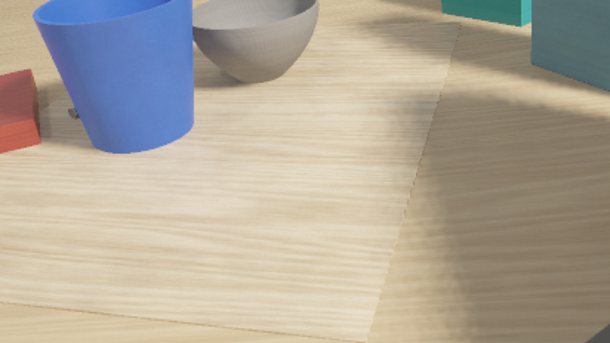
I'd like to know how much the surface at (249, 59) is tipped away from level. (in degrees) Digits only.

59

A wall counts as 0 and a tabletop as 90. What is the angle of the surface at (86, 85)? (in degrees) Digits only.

10

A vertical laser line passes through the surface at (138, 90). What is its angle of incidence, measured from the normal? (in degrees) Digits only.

81

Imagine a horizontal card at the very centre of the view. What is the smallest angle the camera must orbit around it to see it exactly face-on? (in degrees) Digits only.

62

